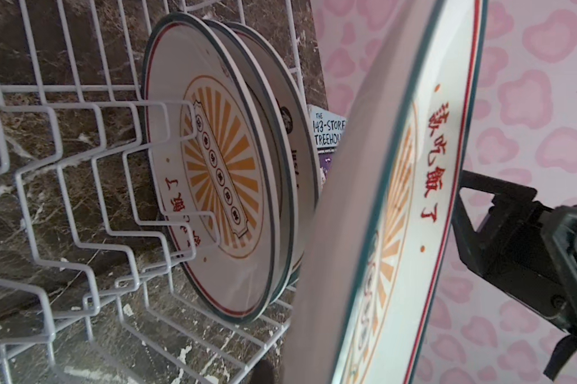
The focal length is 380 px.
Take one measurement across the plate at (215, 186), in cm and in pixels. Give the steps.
Real size ≈ 19.1 cm
Opposite edges: (186, 14), (239, 322)
Size in the image = sqrt((239 - 186)^2 + (322 - 14)^2) = 313 px
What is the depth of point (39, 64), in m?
0.275
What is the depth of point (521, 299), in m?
0.234
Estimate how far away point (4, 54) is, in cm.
25.6
